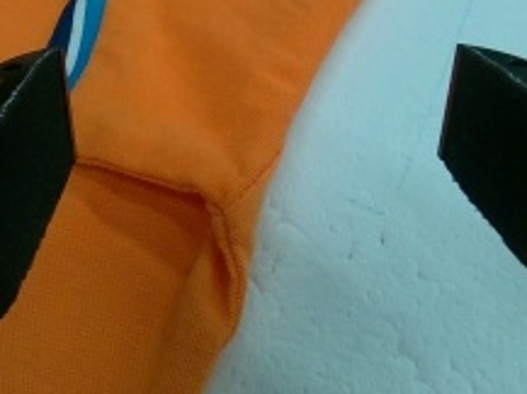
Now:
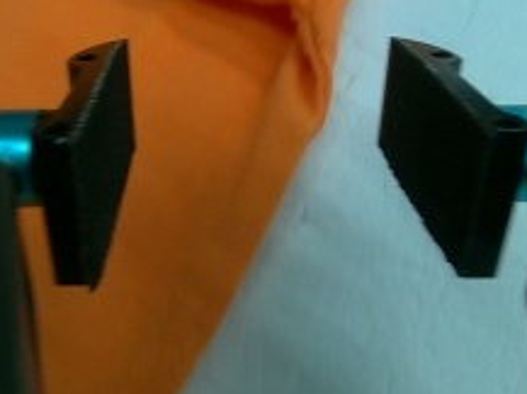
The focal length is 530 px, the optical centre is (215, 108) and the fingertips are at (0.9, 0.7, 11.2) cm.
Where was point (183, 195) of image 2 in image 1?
out of view
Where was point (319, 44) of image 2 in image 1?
[232, 241]
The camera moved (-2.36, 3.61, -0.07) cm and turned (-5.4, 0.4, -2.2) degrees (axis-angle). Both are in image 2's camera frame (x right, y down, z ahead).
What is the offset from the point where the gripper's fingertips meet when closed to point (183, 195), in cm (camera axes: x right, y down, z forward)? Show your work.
Match in image 1: out of view, so can't triangulate
Depth ≈ 12.5 cm
Right of the camera = (x − centre x) × depth / focal length = (183 − 215) × 12.5 / 530 = -0.8 cm
Down from the camera = (y − centre y) × depth / focal length = (195 − 108) × 12.5 / 530 = 2.1 cm
Offset = (right, down, depth) − fingertips = (-0.8, 2.1, 12.5) − (0.9, 0.7, 11.2) = (-1.7, 1.4, 1.3) cm
Would closing now pinch that exact spot? maybe
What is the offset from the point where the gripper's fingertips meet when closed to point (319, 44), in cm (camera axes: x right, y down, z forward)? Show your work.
Match in image 1: (232, 241)
Lens distortion: small
Without the rotation = (232, 241) rotated by (5.4, -0.4, 2.2) degrees = (224, 189)
Shift in y = 189 − 44 = 145 px
Pixels from centre = 189 − 108 = 81 px
Depth = (focal length × move down − pixels from centre × move ahead) / shift = (530 × 3.61 − 81 × (-0.07)) / 145 = (1913.3 − (-5.67)) / 145 = 1918.97 / 145 = 13.2 cm
Right of the camera = (x − centre x) × depth / focal length = (319 − 215) × 13.2 / 530 = 2.6 cm
Down from the camera = (y − centre y) × depth / focal length = (44 − 108) × 13.2 / 530 = -1.6 cm
Offset = (right, down, depth) − fingertips = (2.6, -1.6, 13.2) − (0.9, 0.7, 11.2) = (1.7, -2.3, 2.0) cm
Would closing now pinch that exact spot? no
